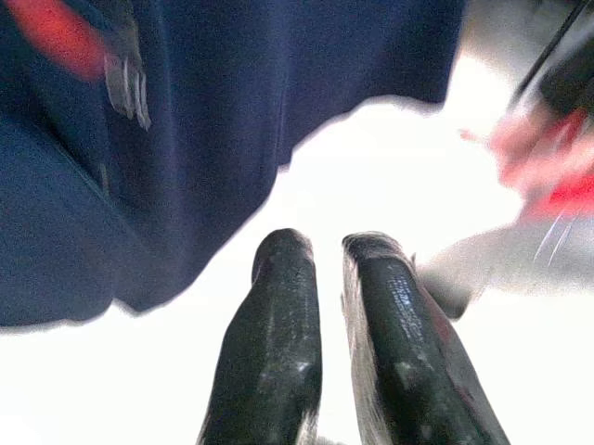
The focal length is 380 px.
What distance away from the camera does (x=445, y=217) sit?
3.053ft

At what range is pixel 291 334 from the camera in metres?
0.06

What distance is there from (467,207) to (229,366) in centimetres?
99.7

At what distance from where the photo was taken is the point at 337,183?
0.93 m

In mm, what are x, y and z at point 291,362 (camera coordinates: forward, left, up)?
(56, 1, -21)

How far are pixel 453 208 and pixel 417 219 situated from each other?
108 millimetres

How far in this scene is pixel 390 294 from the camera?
0.06 metres

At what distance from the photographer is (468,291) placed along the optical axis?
18.64 inches

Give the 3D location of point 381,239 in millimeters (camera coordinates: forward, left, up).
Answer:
(86, -19, -4)

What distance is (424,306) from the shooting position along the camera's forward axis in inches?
2.53

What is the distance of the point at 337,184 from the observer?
925 mm

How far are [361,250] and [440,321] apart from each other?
0.02 metres

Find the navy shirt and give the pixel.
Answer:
(187, 139)

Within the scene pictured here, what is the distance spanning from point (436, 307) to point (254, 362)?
0.110ft

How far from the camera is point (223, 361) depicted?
6.1cm
